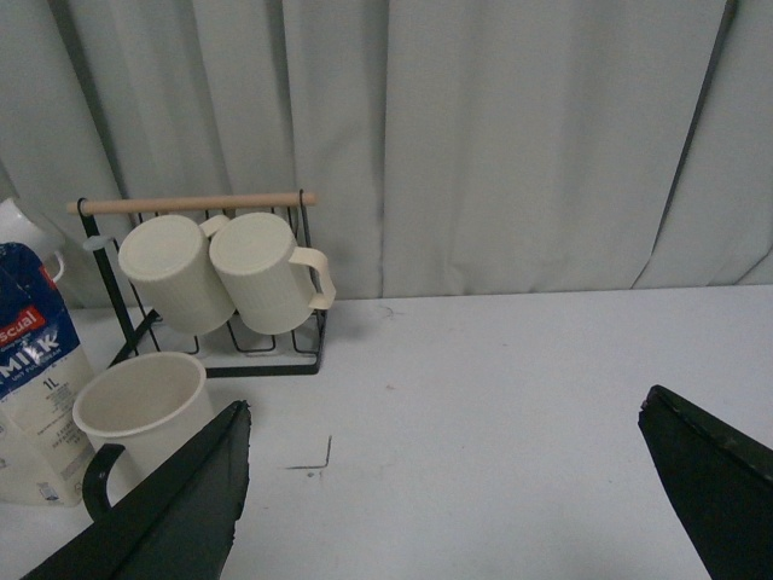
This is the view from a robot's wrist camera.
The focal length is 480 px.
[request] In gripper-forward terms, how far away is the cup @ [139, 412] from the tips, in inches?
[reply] 9.0 inches
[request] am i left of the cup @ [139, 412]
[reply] No
